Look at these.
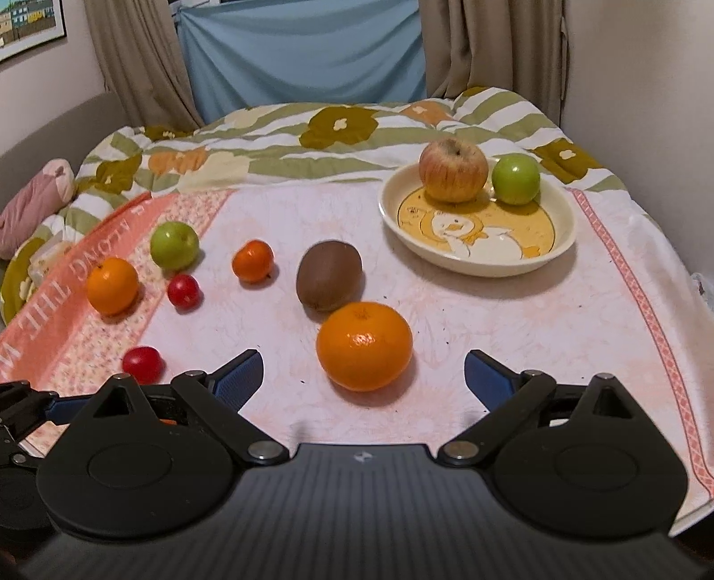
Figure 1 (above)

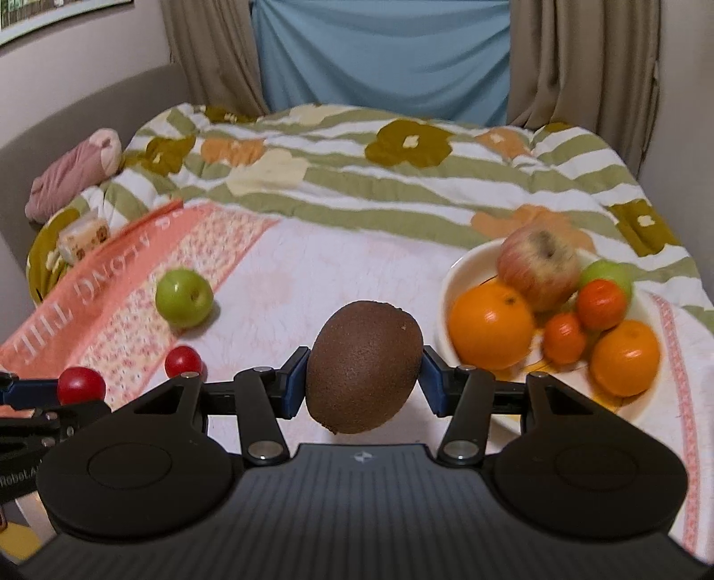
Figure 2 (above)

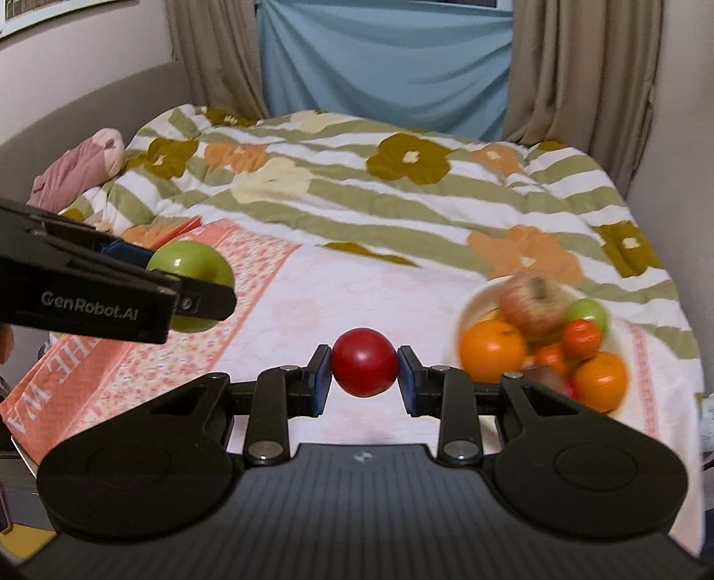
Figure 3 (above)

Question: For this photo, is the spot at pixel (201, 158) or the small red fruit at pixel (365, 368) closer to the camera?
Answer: the small red fruit at pixel (365, 368)

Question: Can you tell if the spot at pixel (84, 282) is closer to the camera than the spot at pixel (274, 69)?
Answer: yes

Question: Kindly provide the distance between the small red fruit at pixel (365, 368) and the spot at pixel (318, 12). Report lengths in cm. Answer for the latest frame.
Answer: 159.6 cm

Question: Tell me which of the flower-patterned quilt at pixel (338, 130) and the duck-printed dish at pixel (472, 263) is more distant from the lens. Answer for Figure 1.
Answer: the flower-patterned quilt

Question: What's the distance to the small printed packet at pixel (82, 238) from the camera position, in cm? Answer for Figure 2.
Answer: 62.2 cm

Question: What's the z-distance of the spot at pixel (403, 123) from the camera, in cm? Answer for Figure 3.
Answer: 140.9 cm

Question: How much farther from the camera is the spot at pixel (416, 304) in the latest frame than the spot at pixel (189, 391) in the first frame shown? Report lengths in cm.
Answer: 27.6 cm

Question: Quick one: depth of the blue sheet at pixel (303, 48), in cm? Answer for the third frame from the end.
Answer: 125.4 cm

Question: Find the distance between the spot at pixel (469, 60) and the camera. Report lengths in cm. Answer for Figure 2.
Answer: 113.3 cm

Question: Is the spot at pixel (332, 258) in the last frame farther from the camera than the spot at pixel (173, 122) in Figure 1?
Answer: no

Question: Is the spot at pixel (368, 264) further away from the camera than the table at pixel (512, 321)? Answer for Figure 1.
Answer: yes

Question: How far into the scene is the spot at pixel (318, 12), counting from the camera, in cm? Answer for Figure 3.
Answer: 113.3 cm

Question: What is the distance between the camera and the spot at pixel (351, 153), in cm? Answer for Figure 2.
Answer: 92.0 cm

